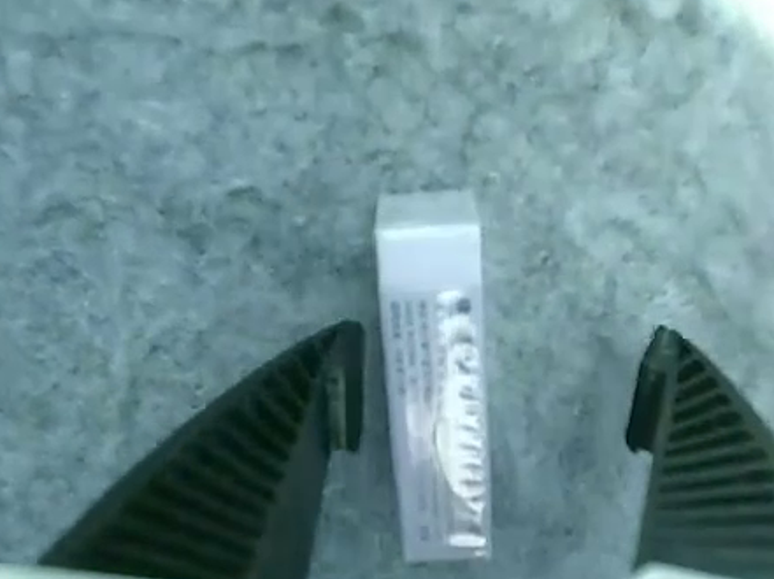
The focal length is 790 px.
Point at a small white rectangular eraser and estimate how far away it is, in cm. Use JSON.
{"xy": [434, 372], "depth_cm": 12.1}
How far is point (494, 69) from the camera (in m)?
0.12
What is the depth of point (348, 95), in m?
0.12
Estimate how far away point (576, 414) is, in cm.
13.9
